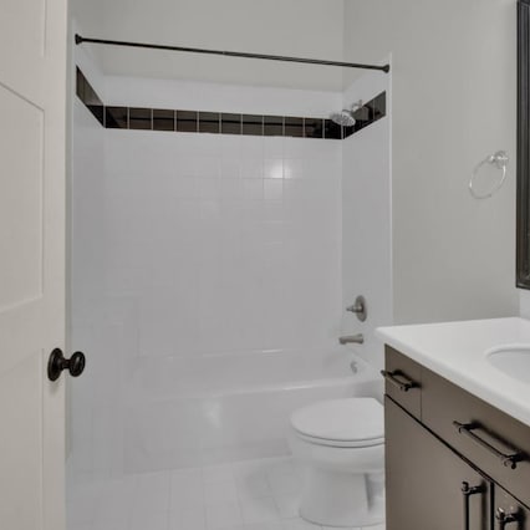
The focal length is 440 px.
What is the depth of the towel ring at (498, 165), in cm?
152.1
